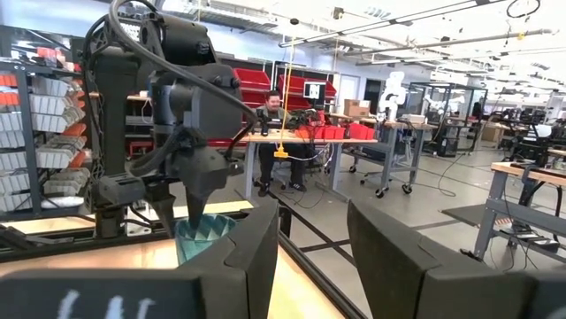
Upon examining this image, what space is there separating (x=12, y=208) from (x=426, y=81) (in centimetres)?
603.5

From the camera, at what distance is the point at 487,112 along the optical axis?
5.30 metres

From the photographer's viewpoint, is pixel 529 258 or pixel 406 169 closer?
pixel 529 258

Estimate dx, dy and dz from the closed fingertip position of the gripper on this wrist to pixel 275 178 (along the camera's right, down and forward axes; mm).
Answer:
(-127, 210, 3572)

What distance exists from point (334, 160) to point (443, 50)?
3.62 m

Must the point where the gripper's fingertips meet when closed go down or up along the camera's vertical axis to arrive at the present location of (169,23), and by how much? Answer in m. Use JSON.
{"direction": "up", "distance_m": 0.174}

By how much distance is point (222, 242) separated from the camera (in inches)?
2.75

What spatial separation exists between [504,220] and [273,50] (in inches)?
173.29

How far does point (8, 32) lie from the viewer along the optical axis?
402.5 centimetres

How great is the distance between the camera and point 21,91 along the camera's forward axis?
203.6 cm

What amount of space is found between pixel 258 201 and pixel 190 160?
9.125ft

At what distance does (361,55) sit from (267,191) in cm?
360.4

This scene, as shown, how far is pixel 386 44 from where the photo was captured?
17.652ft

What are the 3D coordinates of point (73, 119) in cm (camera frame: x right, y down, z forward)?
(-177.4, -34.9, 238.0)

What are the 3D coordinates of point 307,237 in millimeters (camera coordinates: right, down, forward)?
(195, 651, 2441)

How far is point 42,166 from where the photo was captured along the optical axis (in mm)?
2208

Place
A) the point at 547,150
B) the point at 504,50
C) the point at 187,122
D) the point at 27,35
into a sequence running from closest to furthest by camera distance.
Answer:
the point at 187,122
the point at 547,150
the point at 27,35
the point at 504,50

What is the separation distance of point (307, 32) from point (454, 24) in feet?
8.33

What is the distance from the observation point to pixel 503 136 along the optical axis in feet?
17.15

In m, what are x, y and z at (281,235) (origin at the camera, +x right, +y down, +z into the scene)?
(-0.007, 0.179, 0.686)

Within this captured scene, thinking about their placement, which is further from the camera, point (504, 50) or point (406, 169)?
point (504, 50)

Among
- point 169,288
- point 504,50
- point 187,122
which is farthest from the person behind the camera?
point 504,50

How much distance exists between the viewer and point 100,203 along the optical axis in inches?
22.92

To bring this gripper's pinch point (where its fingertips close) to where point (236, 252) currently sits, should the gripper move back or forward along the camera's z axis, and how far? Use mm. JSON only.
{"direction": "back", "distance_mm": 45}

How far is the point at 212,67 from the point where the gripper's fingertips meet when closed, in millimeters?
236

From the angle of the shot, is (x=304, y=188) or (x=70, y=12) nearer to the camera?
(x=304, y=188)

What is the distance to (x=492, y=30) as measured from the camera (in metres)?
4.81
